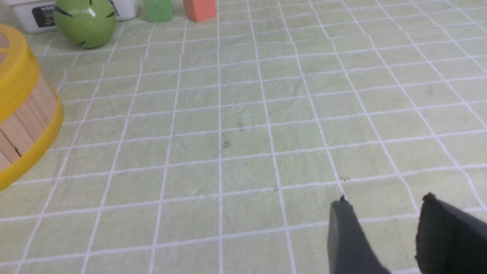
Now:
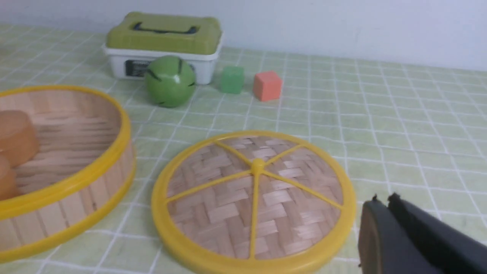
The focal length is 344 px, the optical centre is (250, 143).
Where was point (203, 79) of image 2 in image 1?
[127, 13]
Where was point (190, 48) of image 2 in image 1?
out of view
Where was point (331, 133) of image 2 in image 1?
[278, 37]
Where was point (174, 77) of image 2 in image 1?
[88, 10]
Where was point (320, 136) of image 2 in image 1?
[267, 42]
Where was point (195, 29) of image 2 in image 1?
out of view
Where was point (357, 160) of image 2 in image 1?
[309, 56]
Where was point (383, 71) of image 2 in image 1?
out of view
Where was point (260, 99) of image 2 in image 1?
[195, 20]
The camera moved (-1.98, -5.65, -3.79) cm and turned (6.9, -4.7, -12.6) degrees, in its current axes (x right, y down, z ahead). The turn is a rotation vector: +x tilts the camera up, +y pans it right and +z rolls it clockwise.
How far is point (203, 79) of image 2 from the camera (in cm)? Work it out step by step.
Match in image 1: (127, 13)
Lens distortion: small
Without the rotation = (127, 13) rotated by (-6.9, 4.7, 12.6) degrees = (187, 42)
Disparity in y = 42 − 79 = -37 px
Pixels from centre = 42 − 143 = -101 px
Depth = (focal length × move down − pixels from centre × move ahead) ÷ disparity = (344 × (-5.65) − (-101) × (-3.79)) ÷ (-37) = (-1943.6 − 382.79) ÷ (-37) = -2326.39 ÷ (-37) = 62.9 cm
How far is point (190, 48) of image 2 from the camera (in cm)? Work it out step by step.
Match in image 1: out of view, so can't triangulate
Estimated depth ≈ 58.3 cm
